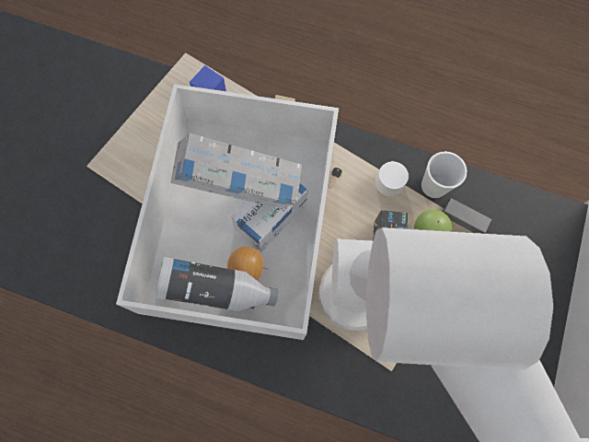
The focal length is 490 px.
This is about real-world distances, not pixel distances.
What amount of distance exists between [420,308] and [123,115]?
33.56 inches

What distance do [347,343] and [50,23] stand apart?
2.066 meters

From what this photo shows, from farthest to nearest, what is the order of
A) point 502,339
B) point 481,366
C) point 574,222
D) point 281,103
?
point 574,222
point 281,103
point 481,366
point 502,339

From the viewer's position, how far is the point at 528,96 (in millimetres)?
2124

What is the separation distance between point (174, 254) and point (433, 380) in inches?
20.36

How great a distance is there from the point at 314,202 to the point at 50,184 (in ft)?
1.685

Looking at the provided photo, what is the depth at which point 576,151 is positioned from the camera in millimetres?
2049

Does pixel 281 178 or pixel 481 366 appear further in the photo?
pixel 281 178

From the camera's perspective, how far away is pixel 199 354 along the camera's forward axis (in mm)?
869

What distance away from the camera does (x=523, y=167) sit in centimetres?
202.2

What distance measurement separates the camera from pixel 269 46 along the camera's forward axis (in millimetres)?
2172

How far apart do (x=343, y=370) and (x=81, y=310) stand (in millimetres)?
480

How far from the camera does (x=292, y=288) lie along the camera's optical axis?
902 mm

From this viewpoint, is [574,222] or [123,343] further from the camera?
[123,343]

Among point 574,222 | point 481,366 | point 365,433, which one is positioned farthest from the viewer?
point 365,433

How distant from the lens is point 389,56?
2.170 meters

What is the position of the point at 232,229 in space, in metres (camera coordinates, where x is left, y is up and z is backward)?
(0.117, -0.017, -0.934)

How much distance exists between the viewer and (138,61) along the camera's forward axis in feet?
3.439

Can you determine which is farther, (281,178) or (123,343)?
(123,343)

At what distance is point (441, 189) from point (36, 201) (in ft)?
2.509

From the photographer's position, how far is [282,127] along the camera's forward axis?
0.971 m

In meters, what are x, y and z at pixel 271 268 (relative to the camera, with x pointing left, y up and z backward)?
(0.043, -0.087, -0.913)

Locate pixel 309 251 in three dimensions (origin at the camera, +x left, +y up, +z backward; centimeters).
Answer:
(-2.8, -5.8, -92.4)
